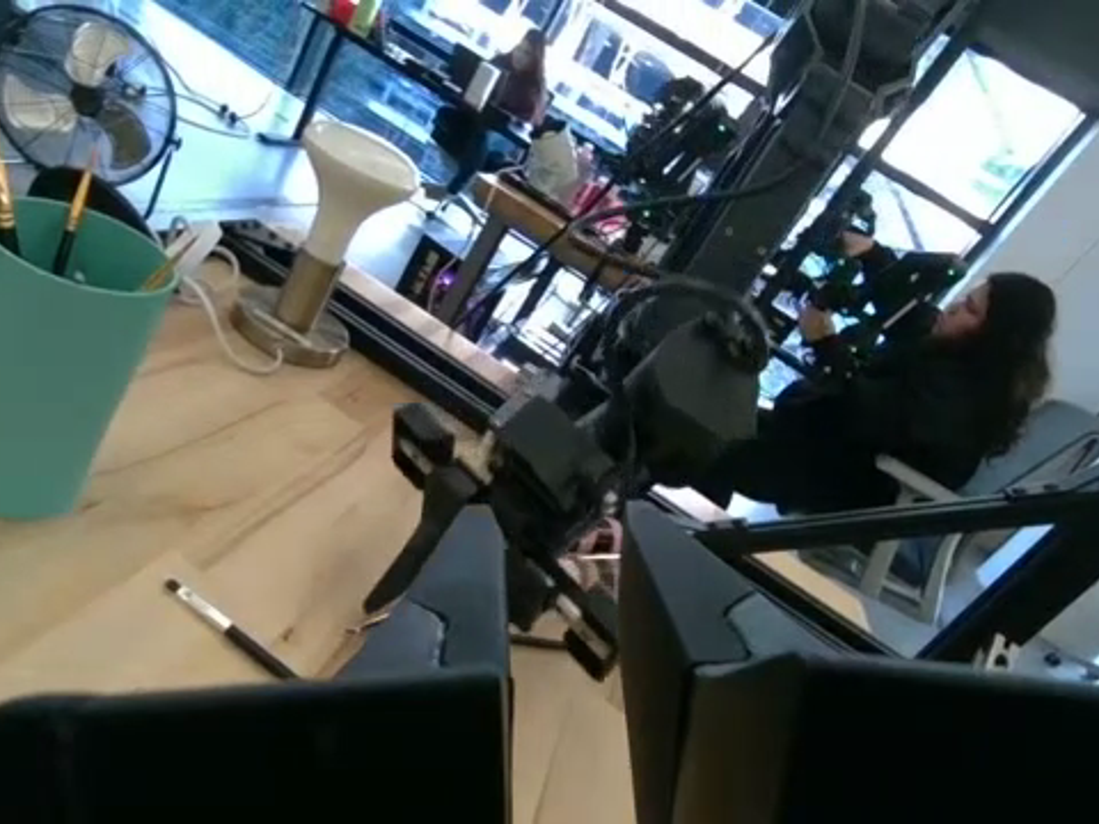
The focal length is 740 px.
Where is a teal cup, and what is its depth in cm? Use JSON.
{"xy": [56, 330], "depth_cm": 28.8}
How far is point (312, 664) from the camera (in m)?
0.358
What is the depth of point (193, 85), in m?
3.757
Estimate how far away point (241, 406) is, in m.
0.509
